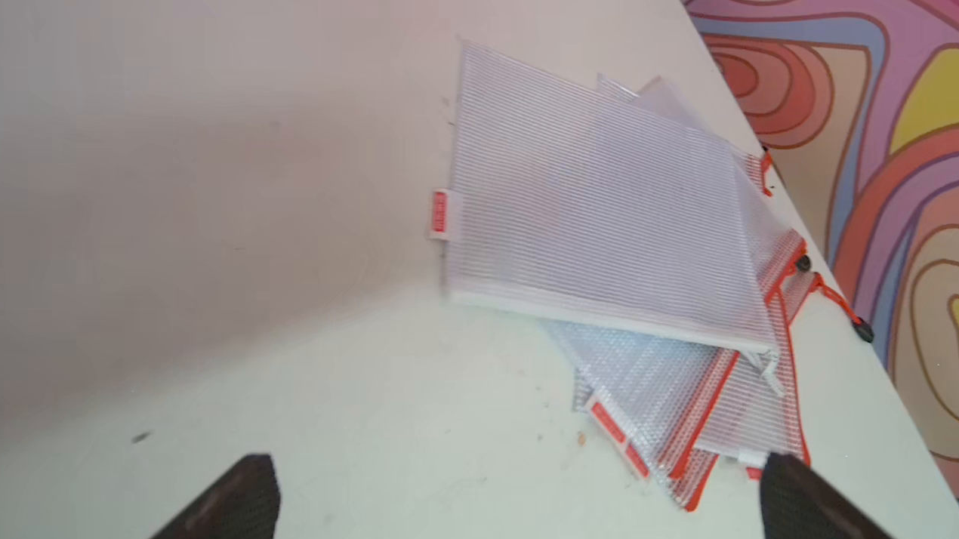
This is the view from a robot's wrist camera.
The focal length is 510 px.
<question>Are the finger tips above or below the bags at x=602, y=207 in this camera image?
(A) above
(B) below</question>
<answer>B</answer>
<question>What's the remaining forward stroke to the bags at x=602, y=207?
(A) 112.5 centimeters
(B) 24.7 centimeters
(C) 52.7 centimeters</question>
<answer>B</answer>
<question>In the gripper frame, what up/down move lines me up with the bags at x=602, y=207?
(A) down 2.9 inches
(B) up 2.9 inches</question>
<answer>A</answer>
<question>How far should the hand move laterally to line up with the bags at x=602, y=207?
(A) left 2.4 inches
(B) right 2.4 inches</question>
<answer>B</answer>
